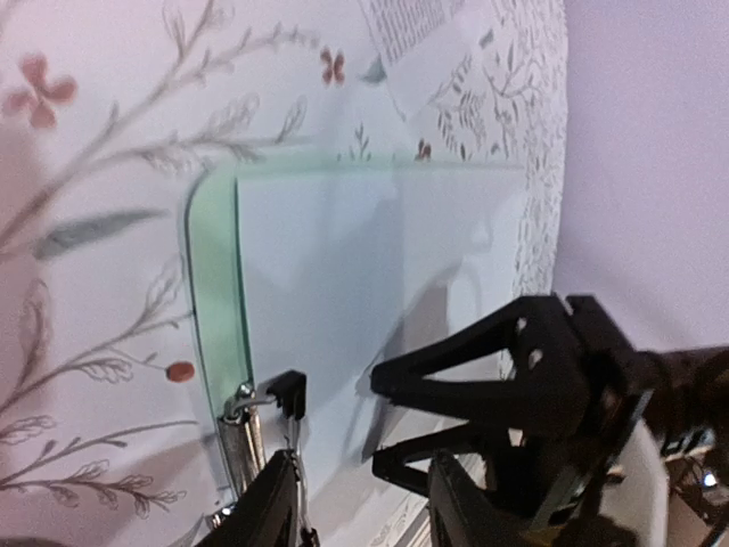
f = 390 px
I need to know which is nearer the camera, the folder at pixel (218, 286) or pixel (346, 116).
folder at pixel (218, 286)
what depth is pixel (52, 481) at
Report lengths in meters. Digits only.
0.057
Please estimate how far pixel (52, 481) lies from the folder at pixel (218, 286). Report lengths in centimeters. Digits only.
6.3
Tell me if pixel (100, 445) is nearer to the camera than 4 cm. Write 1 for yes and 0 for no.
0
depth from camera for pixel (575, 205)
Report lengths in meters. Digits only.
0.639
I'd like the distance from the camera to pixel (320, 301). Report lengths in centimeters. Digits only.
12.4
